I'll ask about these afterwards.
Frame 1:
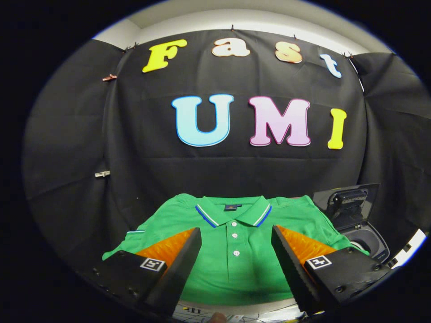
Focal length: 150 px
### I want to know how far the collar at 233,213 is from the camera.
Approximately 27 cm

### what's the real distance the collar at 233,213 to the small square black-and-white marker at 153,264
Approximately 23 cm

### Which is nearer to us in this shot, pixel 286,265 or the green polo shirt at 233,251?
Pixel 286,265

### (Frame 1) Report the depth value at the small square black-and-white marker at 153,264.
Approximately 6 cm

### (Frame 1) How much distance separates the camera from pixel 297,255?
Approximately 7 cm

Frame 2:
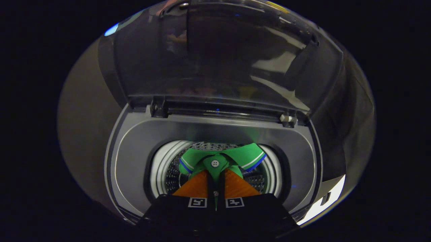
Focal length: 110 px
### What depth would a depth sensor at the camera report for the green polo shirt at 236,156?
Approximately 14 cm

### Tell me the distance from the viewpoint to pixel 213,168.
Approximately 13 cm

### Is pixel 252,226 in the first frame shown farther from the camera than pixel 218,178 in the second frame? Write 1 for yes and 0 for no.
1

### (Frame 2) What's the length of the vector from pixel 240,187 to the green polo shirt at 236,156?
Approximately 5 cm

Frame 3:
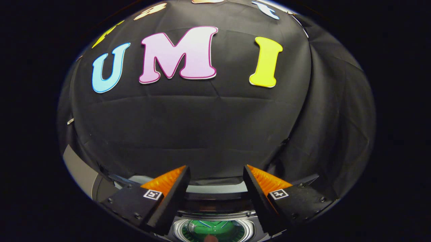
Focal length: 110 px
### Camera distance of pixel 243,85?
Approximately 45 cm

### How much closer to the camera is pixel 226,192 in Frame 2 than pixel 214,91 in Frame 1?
63 cm

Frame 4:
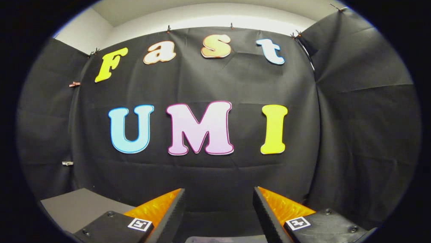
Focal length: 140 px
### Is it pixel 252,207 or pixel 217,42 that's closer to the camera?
Pixel 252,207

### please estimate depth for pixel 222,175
Approximately 68 cm

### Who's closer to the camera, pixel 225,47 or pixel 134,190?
Pixel 134,190

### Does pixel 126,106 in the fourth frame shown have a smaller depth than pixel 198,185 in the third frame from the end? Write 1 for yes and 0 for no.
0

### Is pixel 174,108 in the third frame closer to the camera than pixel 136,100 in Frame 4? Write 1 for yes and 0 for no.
1

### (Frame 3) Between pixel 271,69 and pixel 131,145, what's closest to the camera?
Pixel 271,69

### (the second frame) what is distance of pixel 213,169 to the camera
Approximately 13 cm

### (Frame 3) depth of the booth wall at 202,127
Approximately 53 cm

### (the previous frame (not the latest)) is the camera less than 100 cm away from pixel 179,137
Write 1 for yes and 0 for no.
1

